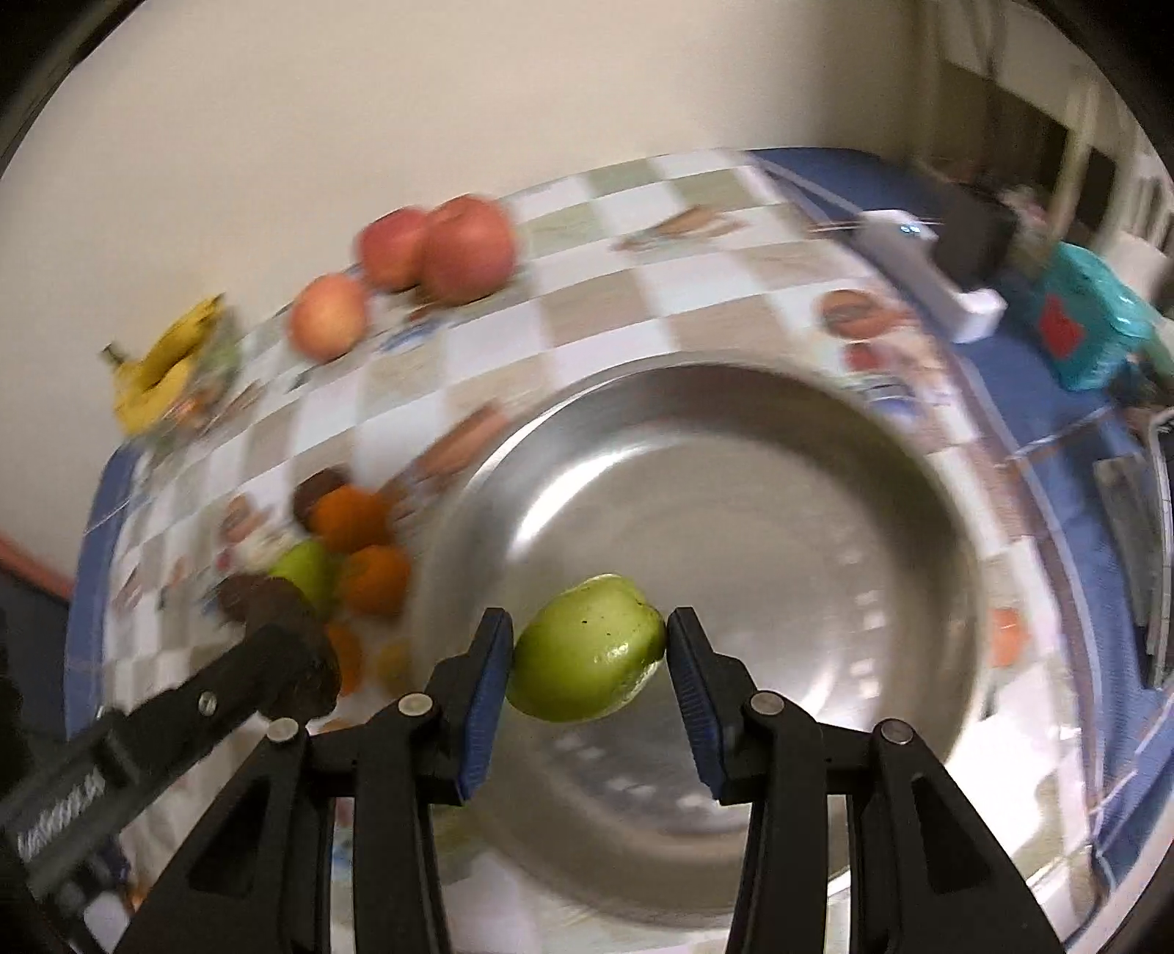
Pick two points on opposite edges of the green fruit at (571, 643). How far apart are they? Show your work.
Real size ~ 3.5 cm
Edges: (542, 609), (625, 704)
Apparent size = sqrt((625 - 542)**2 + (704 - 609)**2) = 126 px
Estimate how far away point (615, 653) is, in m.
0.110
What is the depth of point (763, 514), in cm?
19.3
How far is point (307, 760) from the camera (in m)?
0.060
